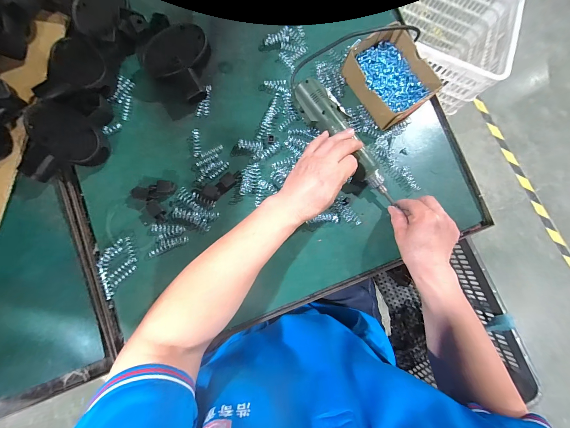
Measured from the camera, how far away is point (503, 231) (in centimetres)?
129.6

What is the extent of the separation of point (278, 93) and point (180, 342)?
39.1 centimetres

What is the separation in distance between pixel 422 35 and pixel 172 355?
157.5 cm

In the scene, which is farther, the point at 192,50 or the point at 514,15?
the point at 514,15

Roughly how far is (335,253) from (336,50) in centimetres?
36.1

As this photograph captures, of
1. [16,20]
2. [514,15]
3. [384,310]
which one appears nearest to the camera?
[16,20]

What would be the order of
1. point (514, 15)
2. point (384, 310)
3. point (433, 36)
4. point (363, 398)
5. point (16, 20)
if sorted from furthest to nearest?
point (433, 36) → point (514, 15) → point (384, 310) → point (16, 20) → point (363, 398)

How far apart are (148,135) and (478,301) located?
1110 millimetres

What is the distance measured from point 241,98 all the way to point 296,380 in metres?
0.416

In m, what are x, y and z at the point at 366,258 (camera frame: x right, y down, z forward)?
(0.131, 0.072, 0.399)

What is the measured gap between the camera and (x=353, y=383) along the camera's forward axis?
0.249 meters

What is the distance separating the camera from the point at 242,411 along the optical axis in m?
0.217

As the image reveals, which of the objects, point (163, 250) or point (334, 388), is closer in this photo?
point (334, 388)

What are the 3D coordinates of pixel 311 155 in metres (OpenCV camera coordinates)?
(0.037, -0.082, 0.346)

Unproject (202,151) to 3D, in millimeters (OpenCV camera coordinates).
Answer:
(-133, -101, 395)

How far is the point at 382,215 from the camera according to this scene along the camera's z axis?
1.356ft

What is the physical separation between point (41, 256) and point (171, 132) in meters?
0.257

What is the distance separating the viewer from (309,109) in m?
0.388

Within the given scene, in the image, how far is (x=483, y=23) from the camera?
3.321 ft

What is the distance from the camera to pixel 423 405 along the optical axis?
232 mm

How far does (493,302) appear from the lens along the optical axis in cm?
81.2

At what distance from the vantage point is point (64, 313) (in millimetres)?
343

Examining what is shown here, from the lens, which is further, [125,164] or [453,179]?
[453,179]
